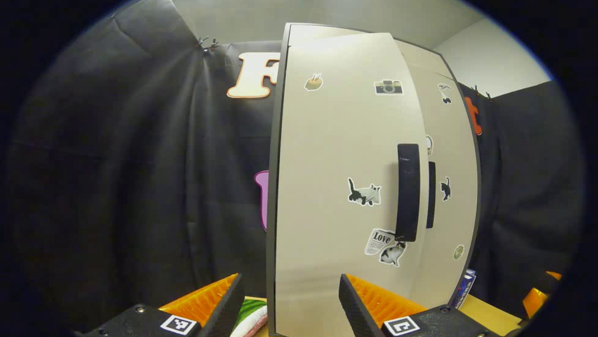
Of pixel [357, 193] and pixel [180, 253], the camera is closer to pixel [357, 193].
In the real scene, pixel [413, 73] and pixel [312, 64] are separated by twenty-eight centimetres, point to point.
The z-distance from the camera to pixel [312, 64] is thirty-seven centimetres.
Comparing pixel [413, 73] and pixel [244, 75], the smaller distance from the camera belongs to pixel [413, 73].
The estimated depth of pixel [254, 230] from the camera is sixty-nine centimetres.
